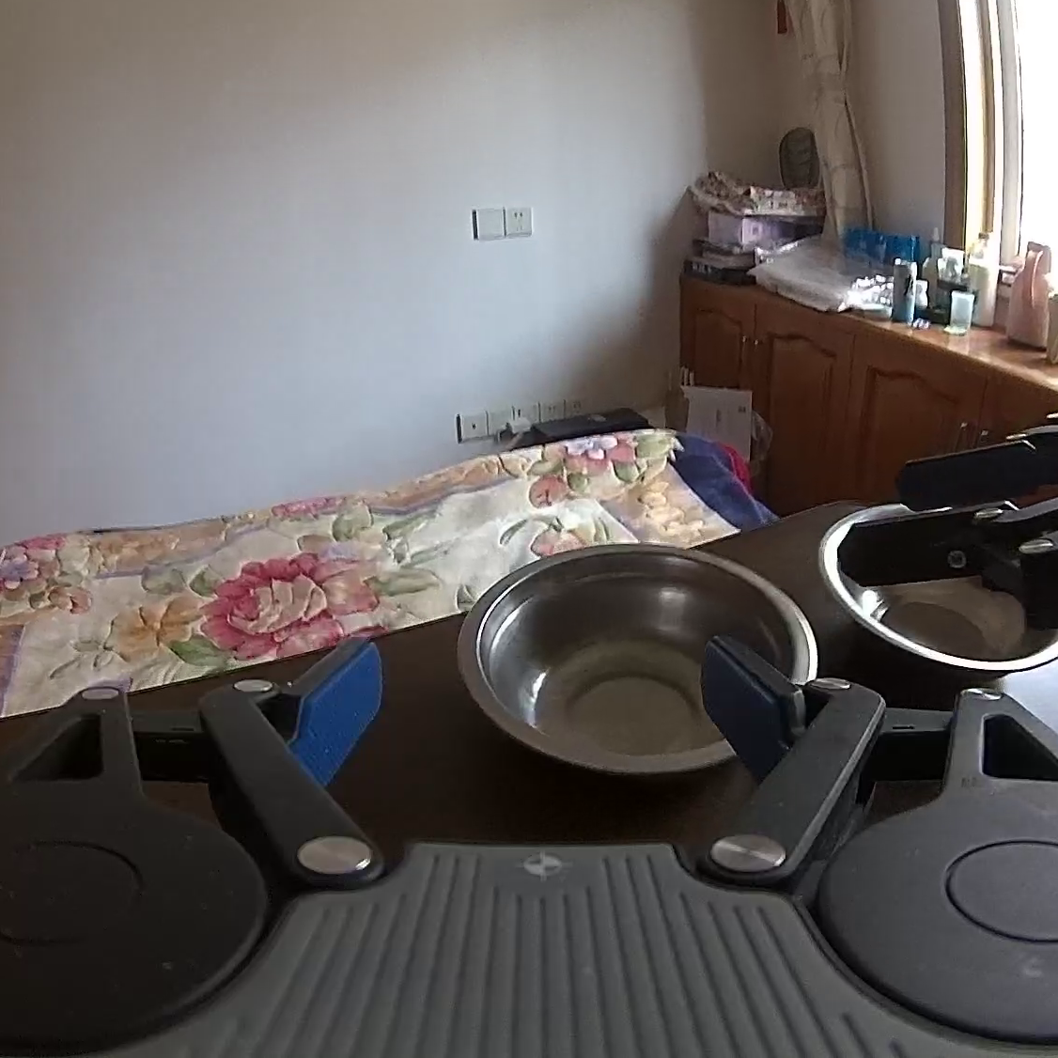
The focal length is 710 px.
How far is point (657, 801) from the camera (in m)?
0.228
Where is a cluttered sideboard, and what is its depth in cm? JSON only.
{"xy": [855, 398], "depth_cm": 150.3}
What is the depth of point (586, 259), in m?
1.917
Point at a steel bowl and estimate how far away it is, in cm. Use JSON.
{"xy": [578, 652], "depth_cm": 28.8}
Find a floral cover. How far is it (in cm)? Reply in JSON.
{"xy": [46, 618], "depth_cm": 83.3}
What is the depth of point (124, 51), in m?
1.234
